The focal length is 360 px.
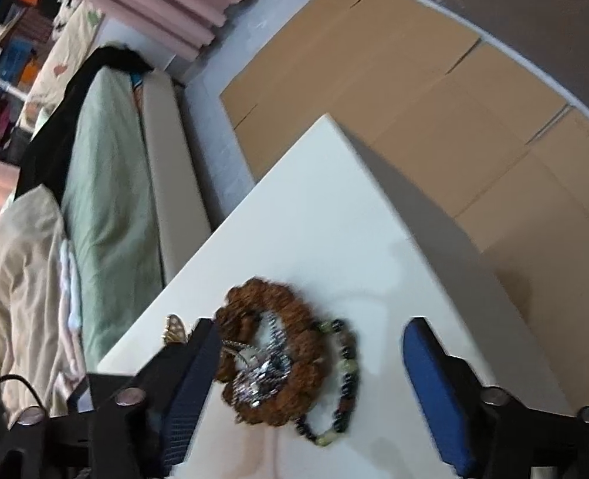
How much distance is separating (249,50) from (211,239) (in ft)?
3.87

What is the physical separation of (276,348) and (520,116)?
2.032 feet

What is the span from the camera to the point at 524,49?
52.2 cm

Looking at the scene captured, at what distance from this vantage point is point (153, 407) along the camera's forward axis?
0.251 ft

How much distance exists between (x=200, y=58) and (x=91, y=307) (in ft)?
4.53

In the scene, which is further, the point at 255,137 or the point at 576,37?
the point at 255,137

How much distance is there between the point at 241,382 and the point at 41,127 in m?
1.35

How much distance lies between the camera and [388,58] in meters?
0.79

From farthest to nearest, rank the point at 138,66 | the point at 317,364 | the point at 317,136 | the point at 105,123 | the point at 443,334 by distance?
the point at 138,66 > the point at 105,123 > the point at 317,136 > the point at 317,364 > the point at 443,334

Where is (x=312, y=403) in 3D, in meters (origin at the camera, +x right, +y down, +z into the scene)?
(0.010, 0.094, 0.193)

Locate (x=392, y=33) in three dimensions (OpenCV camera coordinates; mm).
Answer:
(249, -528, 796)

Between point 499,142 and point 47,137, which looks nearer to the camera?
point 499,142

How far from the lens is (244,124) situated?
1.12 m

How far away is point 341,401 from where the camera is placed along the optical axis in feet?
0.60

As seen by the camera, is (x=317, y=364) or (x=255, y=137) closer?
(x=317, y=364)

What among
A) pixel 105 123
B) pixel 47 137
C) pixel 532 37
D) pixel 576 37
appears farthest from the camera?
pixel 47 137

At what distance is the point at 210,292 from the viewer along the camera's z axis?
0.948 feet

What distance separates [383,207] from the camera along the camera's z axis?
196 millimetres

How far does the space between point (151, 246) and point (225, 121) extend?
64.9 centimetres

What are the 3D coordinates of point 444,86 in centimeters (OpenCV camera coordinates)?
(31.6, -32.3, 67.1)

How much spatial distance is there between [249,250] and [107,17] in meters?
1.54

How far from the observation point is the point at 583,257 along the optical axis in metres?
0.43

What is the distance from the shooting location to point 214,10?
129.7 centimetres
